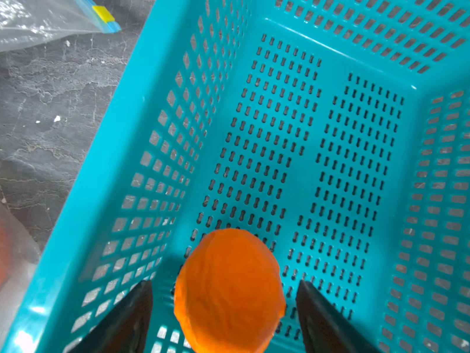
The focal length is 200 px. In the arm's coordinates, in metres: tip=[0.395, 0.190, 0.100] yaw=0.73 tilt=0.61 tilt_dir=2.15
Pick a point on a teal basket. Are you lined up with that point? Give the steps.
Teal basket: pixel (321, 124)
Going straight down, the gripper lands at: (220, 250)
Offset right in the image ≈ 0.101 m
Offset up in the image ≈ 0.114 m
Image right, in the arm's axes = (cos(yaw), sin(yaw)) = (cos(0.73), sin(0.73)) = (0.745, 0.667)
Image up, in the arm's axes = (-sin(yaw), cos(yaw)) = (-0.667, 0.745)
Move = offset right * image right + offset up * image up = 0.101 * (0.745, 0.667) + 0.114 * (-0.667, 0.745) = (-0.001, 0.152) m
New position = tip + move = (0.395, 0.190) + (-0.001, 0.152) = (0.394, 0.342) m
Distance to move = sqrt((-0.001)^2 + 0.152^2) = 0.152 m
Lined up (within 0.02 m)? 0.152 >= 0.02, so no
